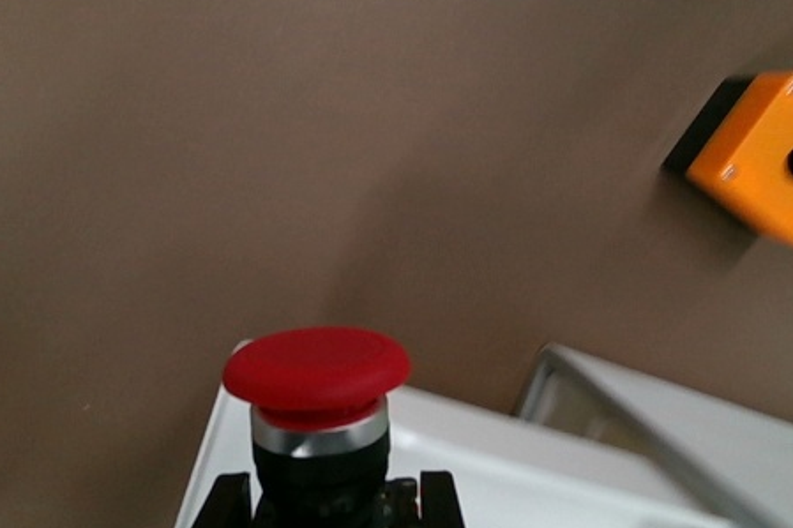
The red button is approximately 3.7 cm in width.
